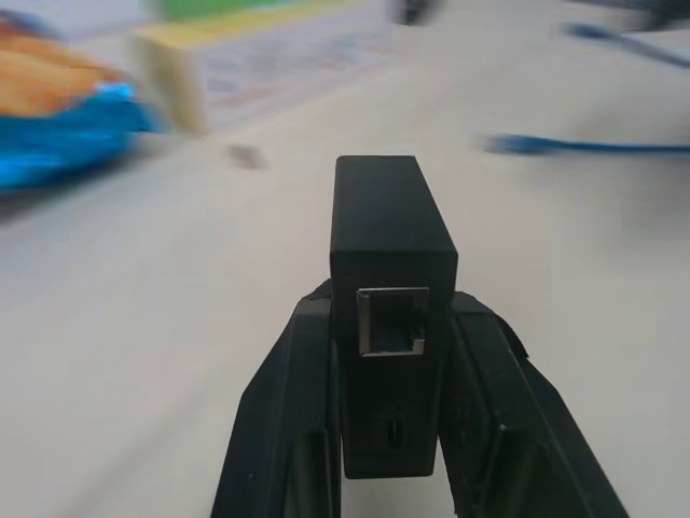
### Is the small black box seen at (390,313) small enough across to fit a 40 millimeters opening? Answer yes or no.
Yes.

### What's the overall length of the small black box seen at (390,313)? Roughly is fine.
70 millimeters.

